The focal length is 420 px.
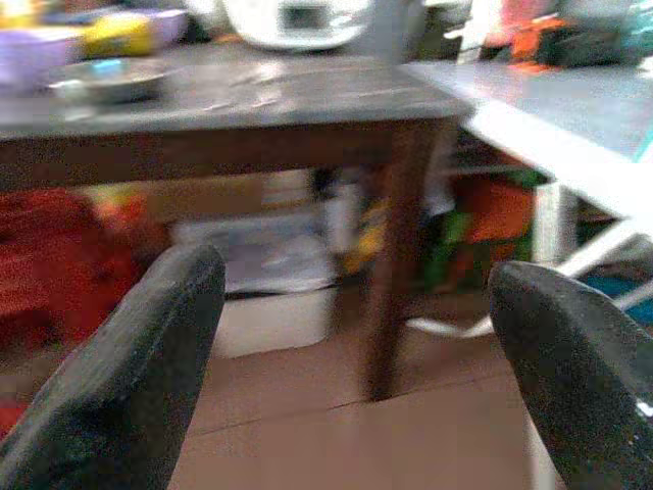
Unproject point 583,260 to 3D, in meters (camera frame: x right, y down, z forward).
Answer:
(0.407, 0.027, 0.668)

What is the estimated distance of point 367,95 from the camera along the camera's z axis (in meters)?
0.594

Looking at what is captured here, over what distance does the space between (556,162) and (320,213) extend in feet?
2.327

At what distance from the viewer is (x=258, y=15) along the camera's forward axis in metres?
0.830

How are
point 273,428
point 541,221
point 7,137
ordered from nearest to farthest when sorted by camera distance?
1. point 7,137
2. point 541,221
3. point 273,428

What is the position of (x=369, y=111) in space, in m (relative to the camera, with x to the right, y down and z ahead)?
(0.051, -0.174, 0.546)

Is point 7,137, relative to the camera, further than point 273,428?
No

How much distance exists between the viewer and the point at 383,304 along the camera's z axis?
2.641 ft

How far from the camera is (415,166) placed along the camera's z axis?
24.87 inches

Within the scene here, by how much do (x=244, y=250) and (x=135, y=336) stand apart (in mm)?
977

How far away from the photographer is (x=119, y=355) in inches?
2.38

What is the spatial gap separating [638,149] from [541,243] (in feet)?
1.247

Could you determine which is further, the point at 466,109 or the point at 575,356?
the point at 466,109

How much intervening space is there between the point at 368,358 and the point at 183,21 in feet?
2.816

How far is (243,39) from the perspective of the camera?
38.91 inches

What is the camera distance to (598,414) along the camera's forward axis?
65mm

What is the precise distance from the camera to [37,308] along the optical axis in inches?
31.07

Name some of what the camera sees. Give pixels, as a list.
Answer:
- metal bowl (106,77)
